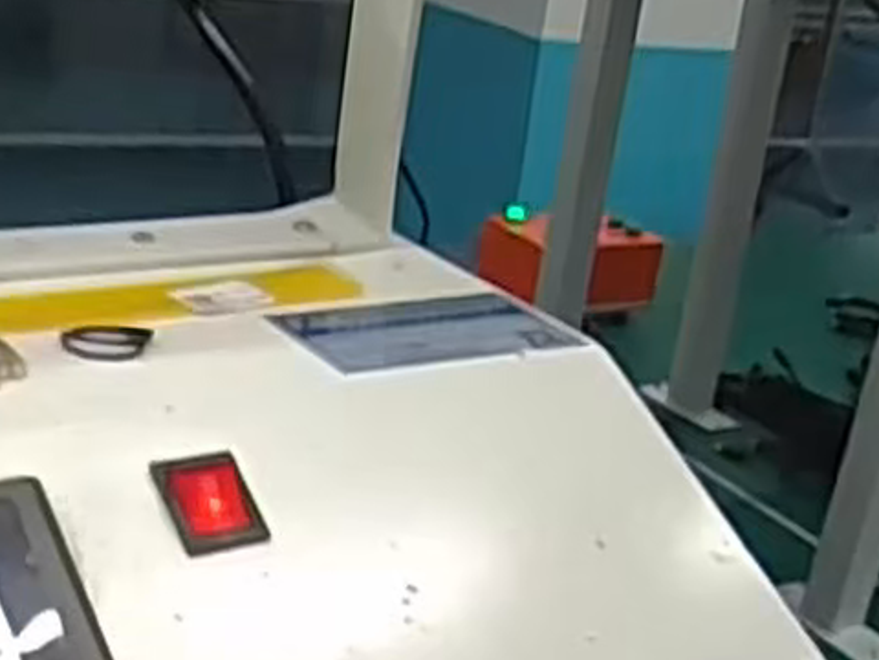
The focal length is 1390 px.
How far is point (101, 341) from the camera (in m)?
0.44
